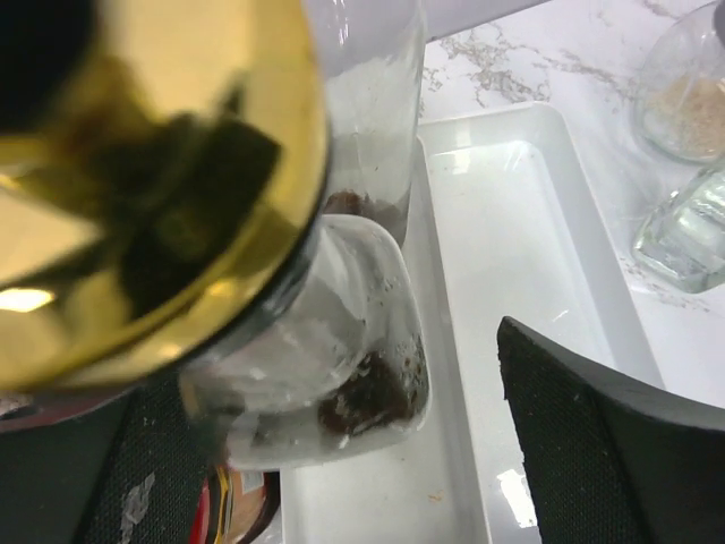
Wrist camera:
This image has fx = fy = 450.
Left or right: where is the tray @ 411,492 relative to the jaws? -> right
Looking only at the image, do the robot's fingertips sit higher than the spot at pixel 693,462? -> yes
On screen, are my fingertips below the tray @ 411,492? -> no
